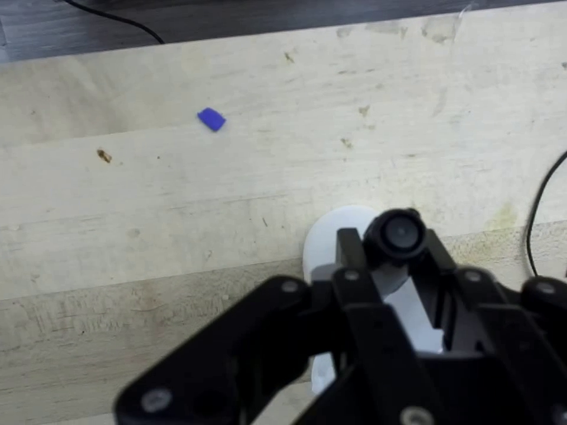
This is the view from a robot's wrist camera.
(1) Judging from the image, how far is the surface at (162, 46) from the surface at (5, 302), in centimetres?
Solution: 18.5 cm
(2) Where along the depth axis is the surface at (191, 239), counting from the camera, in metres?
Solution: 0.274 m
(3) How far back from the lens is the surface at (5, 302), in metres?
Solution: 0.280 m
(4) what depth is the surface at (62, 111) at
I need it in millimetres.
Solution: 252 mm
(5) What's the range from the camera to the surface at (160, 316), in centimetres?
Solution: 28.6 cm
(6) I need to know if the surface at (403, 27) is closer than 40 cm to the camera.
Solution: Yes
